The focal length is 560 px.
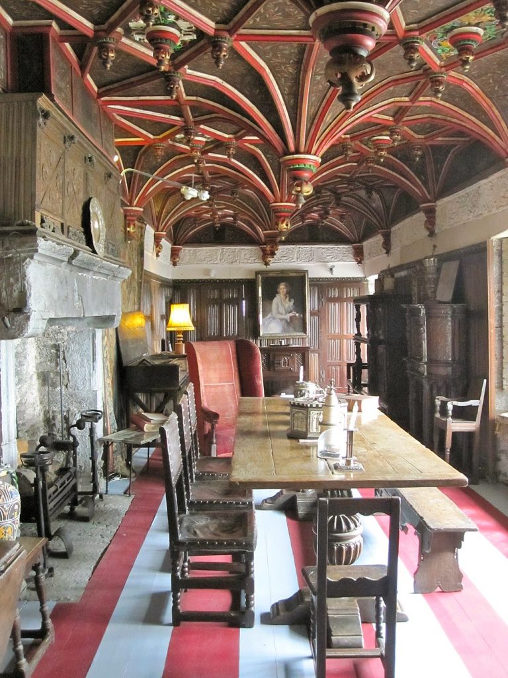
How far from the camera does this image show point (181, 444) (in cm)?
355

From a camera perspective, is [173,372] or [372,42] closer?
[372,42]

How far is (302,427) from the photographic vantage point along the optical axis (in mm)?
3439

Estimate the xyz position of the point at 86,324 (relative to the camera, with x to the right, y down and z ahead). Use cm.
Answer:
(-152, -13, 507)

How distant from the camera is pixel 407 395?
8.22 m

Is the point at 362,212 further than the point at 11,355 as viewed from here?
Yes

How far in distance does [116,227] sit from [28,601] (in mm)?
3317

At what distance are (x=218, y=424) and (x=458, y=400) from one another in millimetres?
2599

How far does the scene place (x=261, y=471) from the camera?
8.97ft

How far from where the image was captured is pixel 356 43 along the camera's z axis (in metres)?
2.68

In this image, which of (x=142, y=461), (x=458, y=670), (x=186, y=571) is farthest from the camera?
(x=142, y=461)

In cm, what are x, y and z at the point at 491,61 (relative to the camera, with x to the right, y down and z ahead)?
(176, -206, 414)

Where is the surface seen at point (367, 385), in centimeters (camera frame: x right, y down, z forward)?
(190, 77, 934)

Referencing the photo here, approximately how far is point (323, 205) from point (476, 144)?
4592 millimetres

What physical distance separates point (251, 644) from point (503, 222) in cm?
447

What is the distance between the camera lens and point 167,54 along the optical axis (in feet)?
11.4

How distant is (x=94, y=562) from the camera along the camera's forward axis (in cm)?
387

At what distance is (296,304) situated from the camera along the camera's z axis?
1260 cm

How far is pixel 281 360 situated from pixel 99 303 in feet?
24.8

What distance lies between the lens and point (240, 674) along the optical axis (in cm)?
264

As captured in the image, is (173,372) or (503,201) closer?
(503,201)

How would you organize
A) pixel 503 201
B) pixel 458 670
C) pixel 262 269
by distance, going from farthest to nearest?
pixel 262 269 > pixel 503 201 > pixel 458 670

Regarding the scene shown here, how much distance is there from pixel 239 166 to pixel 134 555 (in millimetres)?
4989
